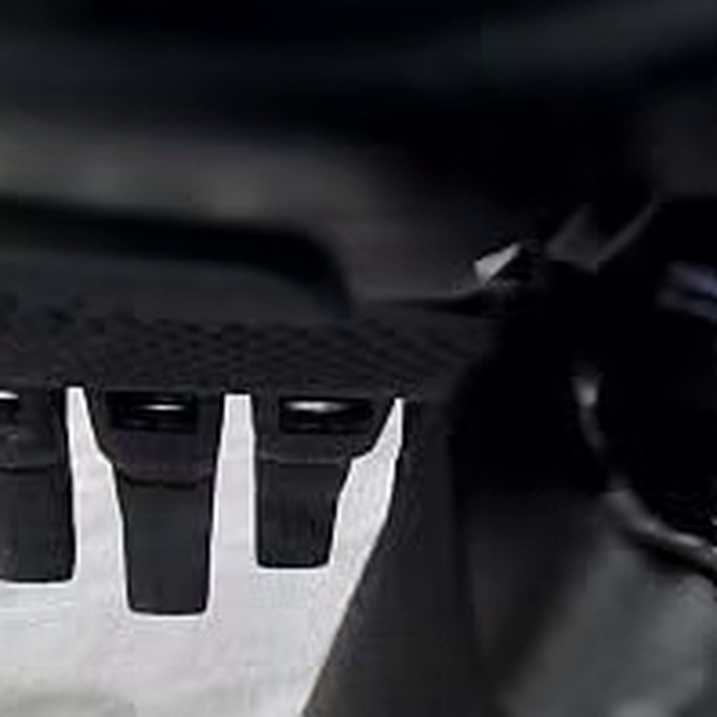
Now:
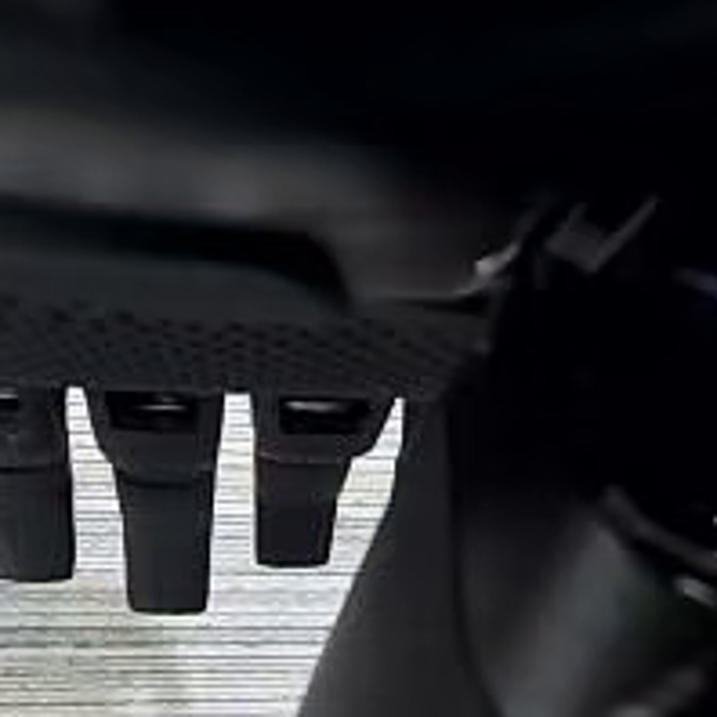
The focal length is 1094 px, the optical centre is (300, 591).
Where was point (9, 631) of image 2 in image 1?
out of view
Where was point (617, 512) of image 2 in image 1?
on the gripper
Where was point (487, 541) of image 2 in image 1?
on the gripper
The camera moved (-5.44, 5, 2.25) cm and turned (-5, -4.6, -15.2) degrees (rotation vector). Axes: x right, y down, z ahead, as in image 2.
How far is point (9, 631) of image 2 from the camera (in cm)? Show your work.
Same point in image 1: out of view, so can't triangulate
Depth ≈ 57.8 cm
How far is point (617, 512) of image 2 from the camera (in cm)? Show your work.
Same point in image 1: it moves with the camera, so can't triangulate
Depth ≈ 6.1 cm
